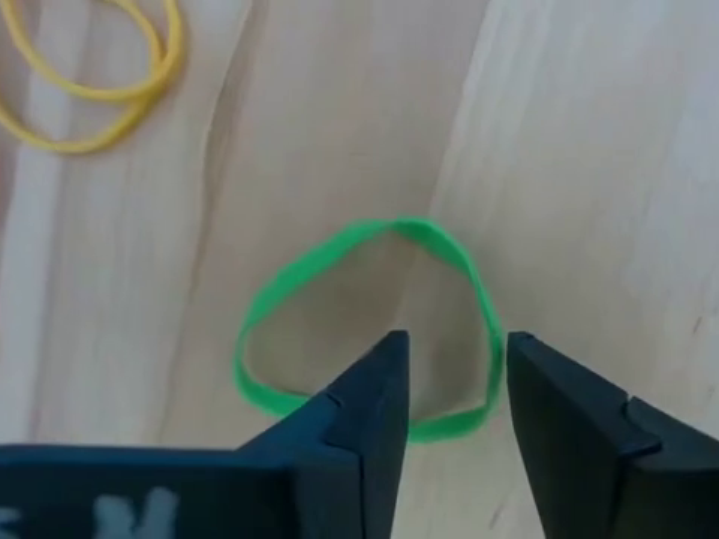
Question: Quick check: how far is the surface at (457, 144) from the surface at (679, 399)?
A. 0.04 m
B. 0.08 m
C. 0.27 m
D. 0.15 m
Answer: B. 0.08 m

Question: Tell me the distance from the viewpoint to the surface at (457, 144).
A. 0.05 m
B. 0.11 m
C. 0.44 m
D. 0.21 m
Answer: B. 0.11 m

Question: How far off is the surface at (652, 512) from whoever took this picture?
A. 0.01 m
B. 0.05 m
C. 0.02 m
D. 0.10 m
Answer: B. 0.05 m

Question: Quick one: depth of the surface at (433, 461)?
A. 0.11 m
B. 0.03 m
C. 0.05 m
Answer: A. 0.11 m

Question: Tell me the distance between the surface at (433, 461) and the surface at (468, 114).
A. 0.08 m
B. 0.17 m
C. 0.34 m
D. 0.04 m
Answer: A. 0.08 m

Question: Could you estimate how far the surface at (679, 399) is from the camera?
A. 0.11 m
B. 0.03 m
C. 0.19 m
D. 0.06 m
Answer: A. 0.11 m

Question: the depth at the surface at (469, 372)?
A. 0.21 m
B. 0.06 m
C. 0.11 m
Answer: C. 0.11 m

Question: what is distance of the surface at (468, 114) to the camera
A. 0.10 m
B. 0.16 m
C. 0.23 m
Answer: A. 0.10 m

